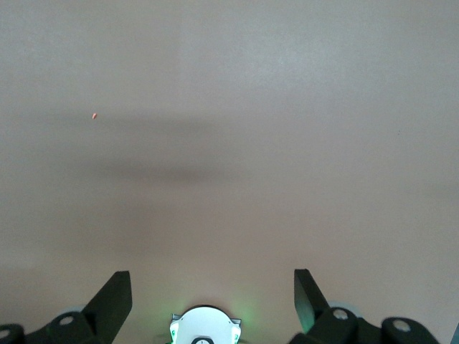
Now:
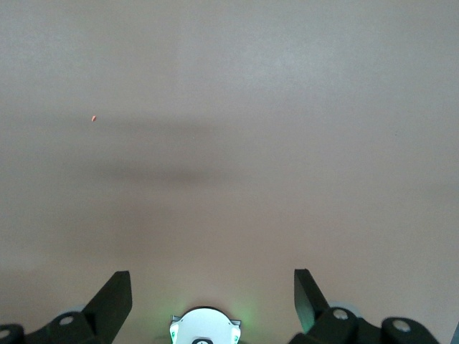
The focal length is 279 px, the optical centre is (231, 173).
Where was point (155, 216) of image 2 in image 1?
[156, 214]
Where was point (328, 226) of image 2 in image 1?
[329, 226]
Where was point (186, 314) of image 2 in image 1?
[187, 312]
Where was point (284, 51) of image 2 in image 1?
[287, 49]
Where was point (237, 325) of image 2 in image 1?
[237, 323]
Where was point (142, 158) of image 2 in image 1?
[143, 156]
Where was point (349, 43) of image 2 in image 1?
[352, 41]
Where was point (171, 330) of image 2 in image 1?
[171, 329]
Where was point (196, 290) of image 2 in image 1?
[197, 289]
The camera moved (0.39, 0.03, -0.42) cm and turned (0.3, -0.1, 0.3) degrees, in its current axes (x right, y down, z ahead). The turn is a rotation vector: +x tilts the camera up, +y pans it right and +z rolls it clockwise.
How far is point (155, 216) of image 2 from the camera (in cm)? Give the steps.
Same point in image 1: (156, 214)
Lens distortion: small
Corrected for the turn = (156, 214) rotated by (-0.3, 0.1, -0.3) degrees = (157, 216)
Parallax in x = 157 − 155 = 2 px, too small to triangulate
Estimated depth ≈ 66.1 cm
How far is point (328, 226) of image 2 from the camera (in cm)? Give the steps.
Same point in image 1: (329, 226)
Lens distortion: small
Corrected for the turn = (329, 226) rotated by (-0.3, 0.1, -0.3) degrees = (330, 227)
Parallax in x = 330 − 328 = 2 px, too small to triangulate
Estimated depth ≈ 66.4 cm
